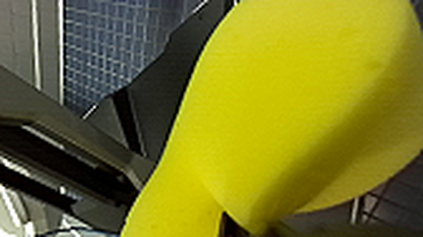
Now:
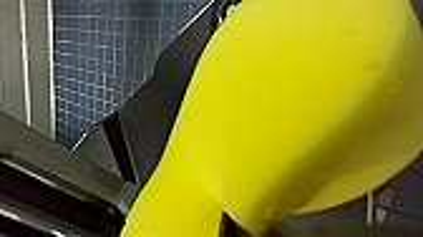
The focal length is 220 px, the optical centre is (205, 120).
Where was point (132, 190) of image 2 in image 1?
[140, 162]
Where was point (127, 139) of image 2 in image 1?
[134, 114]
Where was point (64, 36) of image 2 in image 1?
[74, 4]
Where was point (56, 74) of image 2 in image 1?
[65, 43]
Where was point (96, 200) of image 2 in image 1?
[106, 167]
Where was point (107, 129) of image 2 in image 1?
[116, 104]
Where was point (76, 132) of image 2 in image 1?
[84, 102]
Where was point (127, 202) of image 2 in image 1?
[137, 174]
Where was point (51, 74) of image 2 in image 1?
[61, 42]
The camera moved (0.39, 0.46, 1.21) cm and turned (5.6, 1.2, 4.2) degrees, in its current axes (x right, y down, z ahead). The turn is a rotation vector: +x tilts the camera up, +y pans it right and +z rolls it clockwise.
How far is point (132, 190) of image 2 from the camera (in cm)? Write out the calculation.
In image 1: (140, 162)
Lens distortion: small
Without the rotation = (140, 162) rotated by (-5.6, -1.2, -4.2) degrees = (137, 190)
Parallax in x = 137 - 132 = 5 px, too small to triangulate
Depth: about 27.7 cm
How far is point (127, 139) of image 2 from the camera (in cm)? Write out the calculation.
In image 1: (134, 114)
Lens distortion: small
Without the rotation = (134, 114) rotated by (-5.6, -1.2, -4.2) degrees = (129, 141)
Parallax in x = 129 - 127 = 2 px, too small to triangulate
Depth: about 49.7 cm
